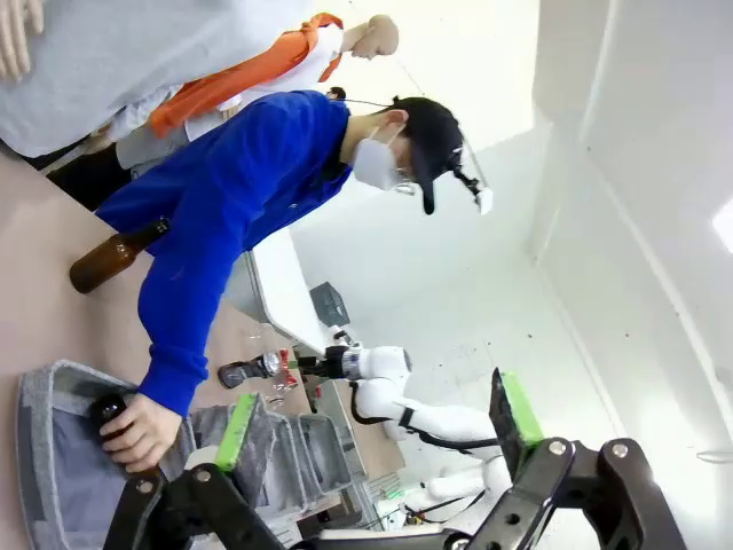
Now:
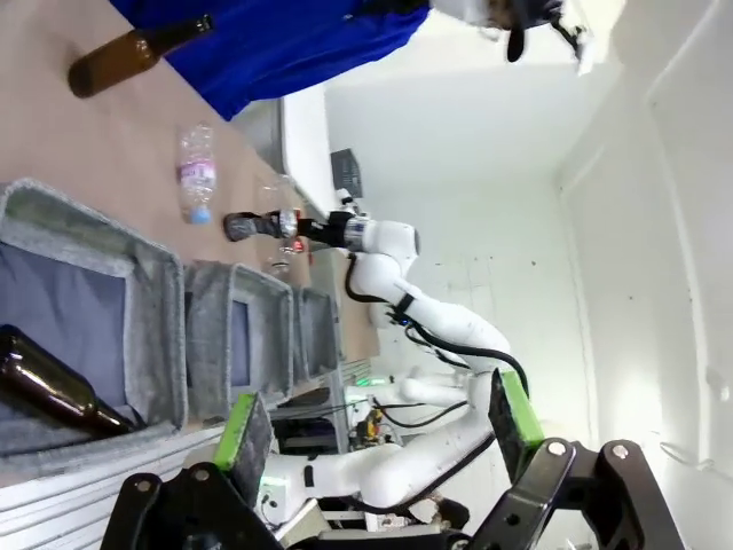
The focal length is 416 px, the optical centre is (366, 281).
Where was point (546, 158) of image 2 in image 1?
[511, 235]
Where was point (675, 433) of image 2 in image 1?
[706, 440]
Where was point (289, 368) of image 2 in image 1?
[300, 485]
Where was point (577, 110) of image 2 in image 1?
[523, 182]
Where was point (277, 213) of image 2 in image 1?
[261, 357]
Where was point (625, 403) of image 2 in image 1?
[656, 433]
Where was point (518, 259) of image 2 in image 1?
[514, 337]
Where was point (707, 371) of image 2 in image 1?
[715, 371]
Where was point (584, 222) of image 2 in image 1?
[564, 282]
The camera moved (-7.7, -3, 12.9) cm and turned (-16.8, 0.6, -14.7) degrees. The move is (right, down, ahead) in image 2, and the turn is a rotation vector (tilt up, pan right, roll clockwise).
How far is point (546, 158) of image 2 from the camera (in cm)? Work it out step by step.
Same point in image 1: (511, 235)
Lens distortion: too large to triangulate
Estimated depth ≈ 305.6 cm
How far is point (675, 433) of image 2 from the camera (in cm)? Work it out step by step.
Same point in image 1: (706, 440)
Lens distortion: too large to triangulate
Estimated depth ≈ 187.4 cm
